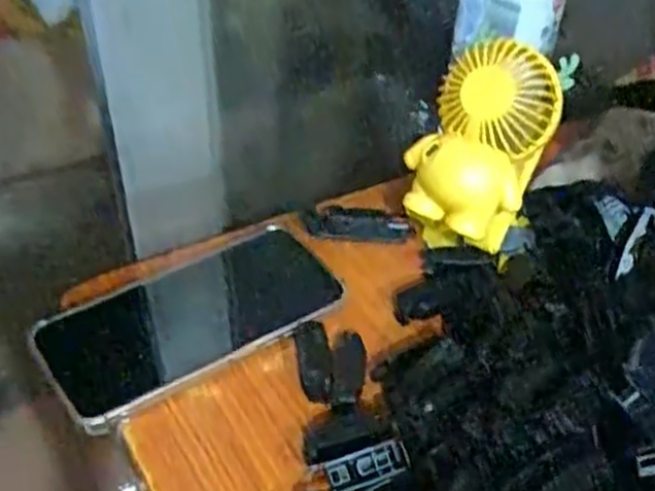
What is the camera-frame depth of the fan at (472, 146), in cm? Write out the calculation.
Edge pixels: (522, 42), (430, 247)
True size parallel to the image plane ≈ 13.2 cm
Apparent size = √((522 − 430)² + (247 − 42)²) = 225 px
Focal length ≈ 790 px
Depth = focal length × true size ÷ apparent size = 790 × 13.2 ÷ 225 = 46.3 cm
